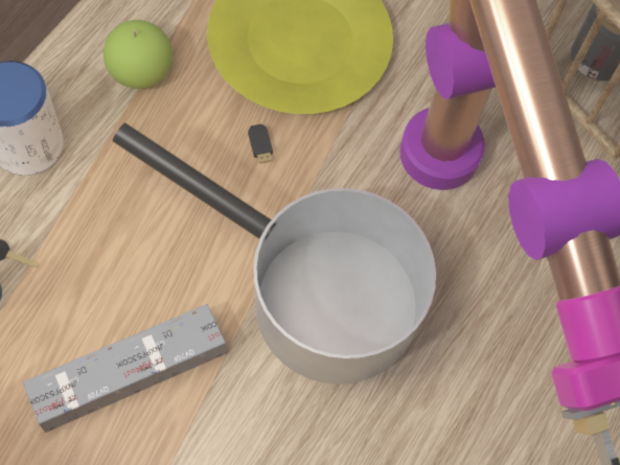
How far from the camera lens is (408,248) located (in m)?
1.03

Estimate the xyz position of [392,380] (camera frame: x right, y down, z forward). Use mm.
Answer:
(81, 146, 1021)

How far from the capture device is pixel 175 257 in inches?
41.71

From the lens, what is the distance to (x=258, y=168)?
1.11 m

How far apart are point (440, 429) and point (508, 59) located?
0.37 m

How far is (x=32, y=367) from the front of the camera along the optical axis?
3.297 feet

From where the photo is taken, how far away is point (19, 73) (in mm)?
1010

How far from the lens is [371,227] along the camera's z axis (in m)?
1.05

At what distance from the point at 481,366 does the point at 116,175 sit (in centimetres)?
42.6

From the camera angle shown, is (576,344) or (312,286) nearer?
(576,344)

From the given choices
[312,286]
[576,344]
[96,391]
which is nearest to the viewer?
[576,344]

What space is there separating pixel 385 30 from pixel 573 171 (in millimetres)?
412

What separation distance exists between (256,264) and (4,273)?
0.887 feet

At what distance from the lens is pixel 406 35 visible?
1.19 meters

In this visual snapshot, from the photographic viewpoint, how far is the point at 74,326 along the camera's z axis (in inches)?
40.31

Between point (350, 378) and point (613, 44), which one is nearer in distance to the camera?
point (350, 378)

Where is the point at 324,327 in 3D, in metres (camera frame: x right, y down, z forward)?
(0.015, 0.095, 1.034)
